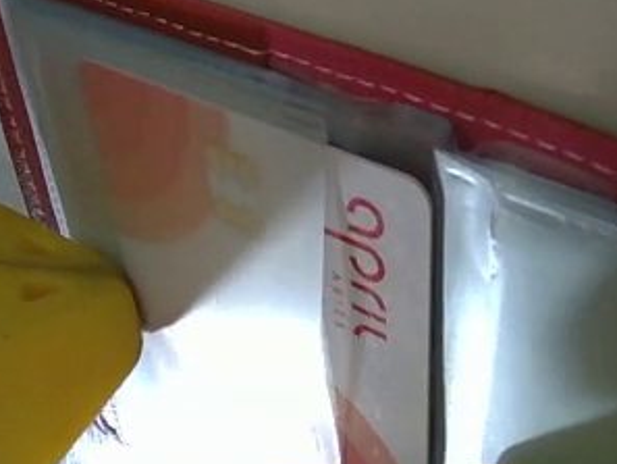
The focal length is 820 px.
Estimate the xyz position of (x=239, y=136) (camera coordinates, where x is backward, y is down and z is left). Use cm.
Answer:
(-9.5, -1.1, 0.8)

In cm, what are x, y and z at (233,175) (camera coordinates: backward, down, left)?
(-9.9, -0.7, 0.9)

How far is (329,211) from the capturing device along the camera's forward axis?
0.09 m

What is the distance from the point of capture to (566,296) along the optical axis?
0.07 m

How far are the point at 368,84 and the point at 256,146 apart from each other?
1.7cm

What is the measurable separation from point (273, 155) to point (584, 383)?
1.62 inches

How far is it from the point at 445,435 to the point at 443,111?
0.04 meters

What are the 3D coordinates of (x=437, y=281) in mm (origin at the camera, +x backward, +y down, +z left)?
(-85, 5, -14)

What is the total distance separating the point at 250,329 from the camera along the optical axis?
0.11 meters

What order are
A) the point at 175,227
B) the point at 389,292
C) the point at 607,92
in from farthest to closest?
the point at 175,227, the point at 389,292, the point at 607,92

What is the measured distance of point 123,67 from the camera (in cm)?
10.5

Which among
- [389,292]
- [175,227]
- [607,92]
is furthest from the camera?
[175,227]

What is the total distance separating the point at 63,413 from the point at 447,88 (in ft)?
0.24

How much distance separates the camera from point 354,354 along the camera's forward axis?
0.10m

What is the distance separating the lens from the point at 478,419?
0.09 m

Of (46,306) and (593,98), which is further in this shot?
(46,306)

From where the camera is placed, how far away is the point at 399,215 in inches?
3.25

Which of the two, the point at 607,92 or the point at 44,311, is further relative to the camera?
the point at 44,311

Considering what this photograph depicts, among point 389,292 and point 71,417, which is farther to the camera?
point 71,417

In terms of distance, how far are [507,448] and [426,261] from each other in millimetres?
24

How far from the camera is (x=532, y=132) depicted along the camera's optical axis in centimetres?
7.2

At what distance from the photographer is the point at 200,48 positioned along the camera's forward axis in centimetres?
9.9
